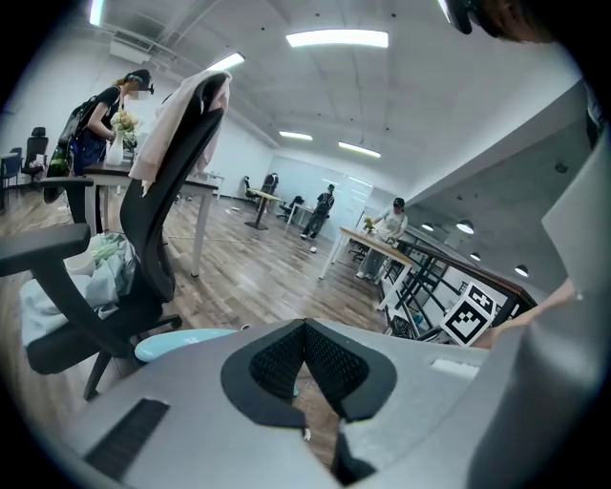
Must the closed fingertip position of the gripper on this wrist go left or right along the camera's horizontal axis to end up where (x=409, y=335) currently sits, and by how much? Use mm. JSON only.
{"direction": "right", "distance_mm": 876}

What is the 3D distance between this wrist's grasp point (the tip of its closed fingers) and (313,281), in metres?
1.78

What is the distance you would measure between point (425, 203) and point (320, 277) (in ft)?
20.22

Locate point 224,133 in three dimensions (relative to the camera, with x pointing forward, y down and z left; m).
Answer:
(3.682, -3.745, 2.629)

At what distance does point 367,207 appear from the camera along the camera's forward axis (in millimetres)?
4761

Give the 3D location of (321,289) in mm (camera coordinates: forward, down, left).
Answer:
(1711, 529, -202)

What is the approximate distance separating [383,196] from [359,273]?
3.35m

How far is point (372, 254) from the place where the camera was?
8.597 feet

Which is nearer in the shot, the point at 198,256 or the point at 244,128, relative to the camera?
the point at 198,256

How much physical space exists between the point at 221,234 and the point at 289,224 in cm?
286.5

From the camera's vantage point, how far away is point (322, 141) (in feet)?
16.15

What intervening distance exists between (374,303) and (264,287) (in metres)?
1.55

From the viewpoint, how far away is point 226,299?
1010mm

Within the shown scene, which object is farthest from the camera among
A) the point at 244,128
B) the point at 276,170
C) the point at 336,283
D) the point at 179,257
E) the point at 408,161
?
the point at 276,170

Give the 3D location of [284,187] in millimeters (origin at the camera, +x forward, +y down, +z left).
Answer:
(5750, -2464, 861)

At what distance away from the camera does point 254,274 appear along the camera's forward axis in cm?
146.9

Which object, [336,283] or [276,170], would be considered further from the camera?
[276,170]

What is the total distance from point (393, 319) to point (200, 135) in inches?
65.30

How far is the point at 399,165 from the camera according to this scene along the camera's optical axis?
4.01 m

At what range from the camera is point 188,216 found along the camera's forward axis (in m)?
2.12

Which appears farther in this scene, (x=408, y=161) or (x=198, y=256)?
(x=408, y=161)

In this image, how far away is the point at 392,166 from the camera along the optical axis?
411.4cm

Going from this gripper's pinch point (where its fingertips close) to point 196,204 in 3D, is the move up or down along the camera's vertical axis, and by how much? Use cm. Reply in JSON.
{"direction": "up", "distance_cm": 103.2}

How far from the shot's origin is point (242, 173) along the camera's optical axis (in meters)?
5.14

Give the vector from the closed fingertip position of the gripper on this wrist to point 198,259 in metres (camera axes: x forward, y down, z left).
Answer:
(0.912, 0.051, 0.876)

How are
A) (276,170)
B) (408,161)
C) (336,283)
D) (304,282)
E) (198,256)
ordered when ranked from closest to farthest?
(198,256) < (304,282) < (336,283) < (408,161) < (276,170)

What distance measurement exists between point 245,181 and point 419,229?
7885 millimetres
